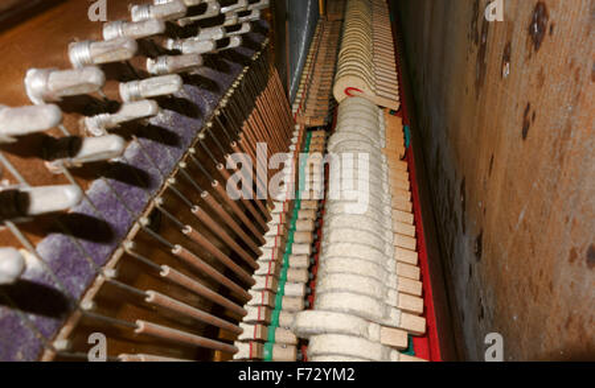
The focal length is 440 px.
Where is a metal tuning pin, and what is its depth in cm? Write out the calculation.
Location: (62, 83)
Endpoints: (25, 87), (105, 78)
Apparent size = sqrt((105 - 25)^2 + (87 - 78)^2) = 81 px
Actual size ≈ 2.8 cm
Distance from the camera = focal length * actual size / apparent size = 440 * 2.8 / 81 = 15.2 cm
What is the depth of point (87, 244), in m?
0.179
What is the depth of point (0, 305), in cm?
15.1
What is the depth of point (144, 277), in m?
0.224
